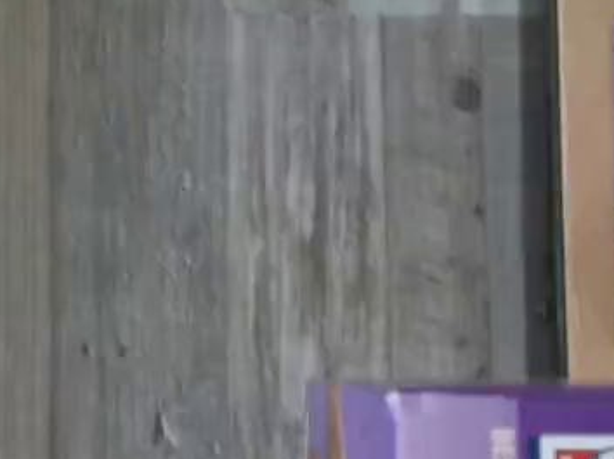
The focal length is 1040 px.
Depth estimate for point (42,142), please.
0.483 metres

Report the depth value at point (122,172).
0.484 metres

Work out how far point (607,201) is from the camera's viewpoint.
0.431 metres

